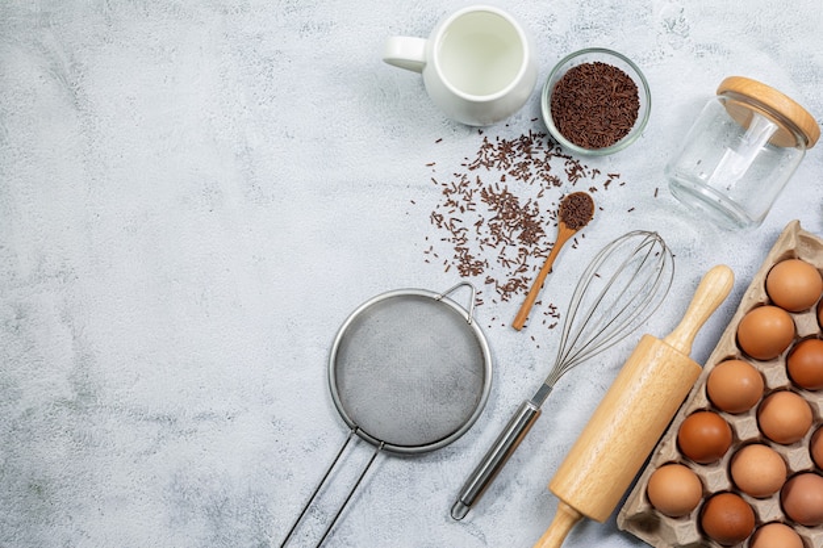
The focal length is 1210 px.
Question: From this photo, how wide is the brown egg seen at (765,331)? (in mm) No need to be exact. Tell me briefly.
Answer: About 41 millimetres.

Question: Tell me how wide the glass bowl seen at (615,63) is. (in mm) No need to be exact. Tell me briefly.
Answer: Something like 83 millimetres.

Question: distance from the wire whisk seen at (588,333) to the glass bowl seen at (615,63)? (in mm) No need to be exact. Tell me briefly.
Answer: Roughly 210 millimetres in a straight line.

Question: what depth is the wire whisk at
(in mm) No need to be exact. Answer in a sentence.
Answer: That's 937 millimetres.

Question: Teleop here, how wide is the glass jar so I can set the jaws? (in mm) No need to be exact. Answer in a sentence.
Answer: It's about 83 millimetres across.

Question: Please give distance of the wooden spoon seen at (565,230) from the glass jar seen at (740,153). (in mm) No need to be exact. Answer in a sentence.
Answer: I'd say 145 millimetres.

Question: Which one is physically bigger: the wire whisk, or the wooden spoon? Answer in a sentence.
Answer: That's the wire whisk.

Question: Length of the wooden jar lid (longest side)? (in mm) No need to be exact. Answer in a sentence.
Answer: I make the wooden jar lid about 80 millimetres.

